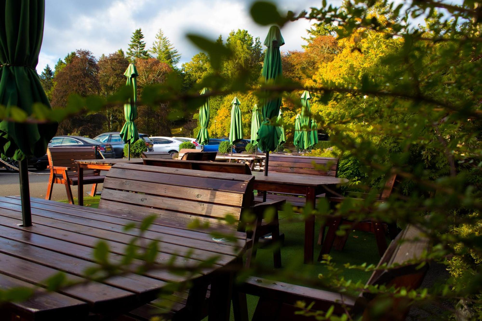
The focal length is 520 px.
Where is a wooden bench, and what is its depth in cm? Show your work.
Location: (188, 199)
Edge pixels: (104, 180), (278, 222)
Size in the image = sqrt((278 - 104)^2 + (222 - 180)^2) = 179 px
Physical size: about 131.4 cm
Depth = focal length * physical size / size in the image = 520 * 131.4 / 179 = 381.7 cm
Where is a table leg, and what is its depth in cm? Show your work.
Location: (309, 228)
Edge pixels: (308, 263), (311, 187)
Size in the image = sqrt((311 - 308)^2 + (263 - 187)^2) = 76 px
Physical size: about 72.5 cm
Depth = focal length * physical size / size in the image = 520 * 72.5 / 76 = 496.1 cm
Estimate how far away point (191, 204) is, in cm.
375.4
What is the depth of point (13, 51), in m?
3.146
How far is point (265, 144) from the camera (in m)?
6.018
